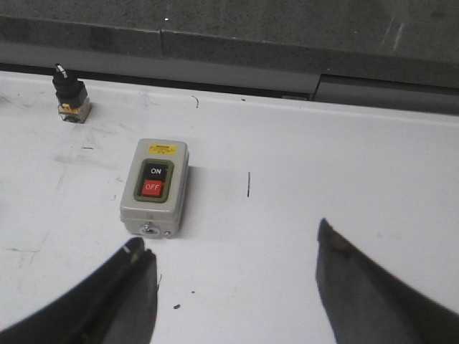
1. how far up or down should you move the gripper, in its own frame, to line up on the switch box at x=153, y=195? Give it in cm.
8.0 cm down
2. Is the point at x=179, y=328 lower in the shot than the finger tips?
yes
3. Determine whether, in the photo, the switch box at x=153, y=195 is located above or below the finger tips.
above
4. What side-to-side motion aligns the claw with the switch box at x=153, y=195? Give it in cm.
7.7 cm left
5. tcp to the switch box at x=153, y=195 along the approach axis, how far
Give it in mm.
roughly 215 mm
